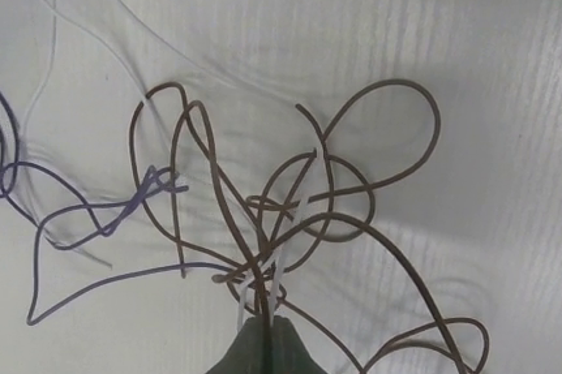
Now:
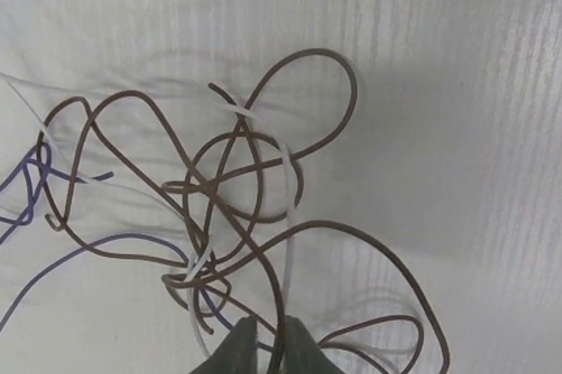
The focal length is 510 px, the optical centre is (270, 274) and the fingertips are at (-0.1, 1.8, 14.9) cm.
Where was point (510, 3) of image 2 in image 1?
out of view
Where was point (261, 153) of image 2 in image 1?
[336, 179]
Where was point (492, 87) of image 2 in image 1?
[548, 141]
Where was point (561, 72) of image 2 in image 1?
out of view
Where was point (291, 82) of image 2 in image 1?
[373, 110]
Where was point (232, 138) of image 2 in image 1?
[311, 159]
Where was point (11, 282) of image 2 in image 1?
[79, 277]
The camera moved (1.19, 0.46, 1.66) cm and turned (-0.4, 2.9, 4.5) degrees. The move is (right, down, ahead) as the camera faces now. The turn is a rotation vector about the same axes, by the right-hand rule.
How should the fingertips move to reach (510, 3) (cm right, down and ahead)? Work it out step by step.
Match in image 1: out of view, so can't triangulate
Depth by eye ≈ 13.5 cm
Right of the camera = (x - centre x) · depth / focal length = (510 - 270) · 13.5 / 510 = 6.4 cm
Down from the camera = (y - centre y) · depth / focal length = (3 - 274) · 13.5 / 510 = -7.2 cm
Offset = (right, down, depth) - fingertips = (6.4, -7.2, 13.5) - (-0.1, 1.8, 14.9) = (6.5, -9.0, -1.4) cm
Would the fingertips close on that exact spot? no
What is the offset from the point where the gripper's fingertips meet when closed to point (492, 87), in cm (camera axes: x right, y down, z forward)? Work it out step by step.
Match in image 1: (548, 141)
Lens distortion: small
Without the rotation = (548, 141) rotated by (0.4, -2.9, -4.5) degrees = (505, 121)
Parallax in y = 121 - 87 = 34 px
Pixels from centre = 121 - 274 = -153 px
Depth = (focal length · move down - pixels from centre · move ahead) / parallax = (510 · 0.46 - (-153) · 1.66) / 34 = (234.6 - (-253.98)) / 34 = 488.58 / 34 = 14.4 cm
Right of the camera = (x - centre x) · depth / focal length = (492 - 270) · 14.4 / 510 = 6.3 cm
Down from the camera = (y - centre y) · depth / focal length = (87 - 274) · 14.4 / 510 = -5.3 cm
Offset = (right, down, depth) - fingertips = (6.3, -5.3, 14.4) - (-0.1, 1.8, 14.9) = (6.4, -7.1, -0.5) cm
Would the fingertips close on that exact spot? no
